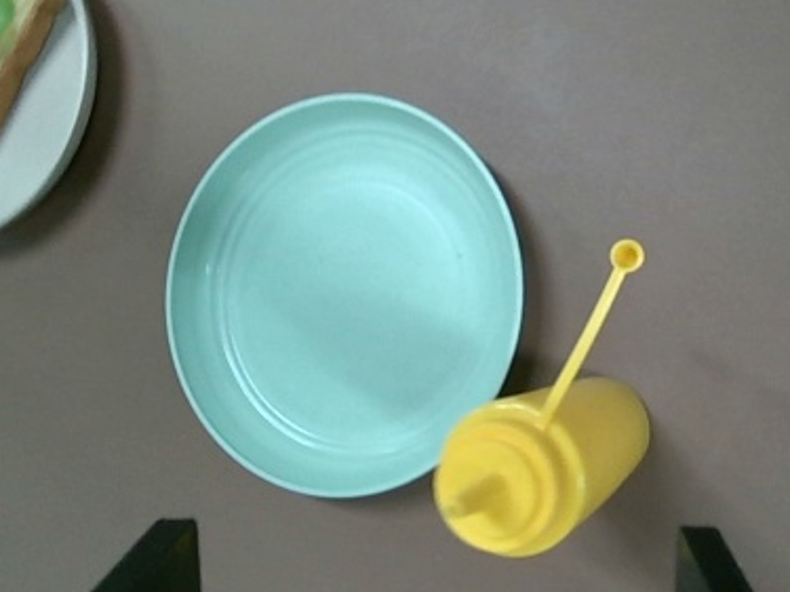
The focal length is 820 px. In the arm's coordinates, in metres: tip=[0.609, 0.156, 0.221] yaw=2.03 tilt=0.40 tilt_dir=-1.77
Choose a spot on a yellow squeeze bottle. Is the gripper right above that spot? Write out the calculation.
Yellow squeeze bottle: at (531, 462)
Going straight down, the gripper lands at: (540, 484)
Error right in the picture ≈ -0.003 m
Error up in the picture ≈ 0.006 m
Picture right, in the arm's axes = (cos(yaw), sin(yaw)) = (cos(2.03), sin(2.03)) = (-0.443, 0.896)
Picture up, in the arm's axes = (-sin(yaw), cos(yaw)) = (-0.896, -0.443)
Move = error right × picture right + error up × picture up = -0.003 × (-0.443, 0.896) + 0.006 × (-0.896, -0.443) = (-0.004, -0.005) m
Goal = tip + move = (0.609, 0.156) + (-0.004, -0.005) = (0.605, 0.151) m
Distance to move = √((-0.004)² + (-0.005)²) = 0.006 m
Lined up (within 0.02 m)? 0.006 < 0.02, so yes
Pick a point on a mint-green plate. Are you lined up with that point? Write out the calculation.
Mint-green plate: at (346, 283)
Going straight down, the gripper lands at: (540, 484)
Error right in the picture ≈ -0.142 m
Error up in the picture ≈ 0.074 m
Picture right, in the arm's axes = (cos(yaw), sin(yaw)) = (cos(2.03), sin(2.03)) = (-0.443, 0.896)
Picture up, in the arm's axes = (-sin(yaw), cos(yaw)) = (-0.896, -0.443)
Move = error right × picture right + error up × picture up = -0.142 × (-0.443, 0.896) + 0.074 × (-0.896, -0.443) = (-0.003, -0.160) m
Goal = tip + move = (0.609, 0.156) + (-0.003, -0.160) = (0.606, -0.004) m
Distance to move = √((-0.003)² + (-0.160)²) = 0.160 m
Lined up (within 0.02 m)? 0.160 ≥ 0.02, so no
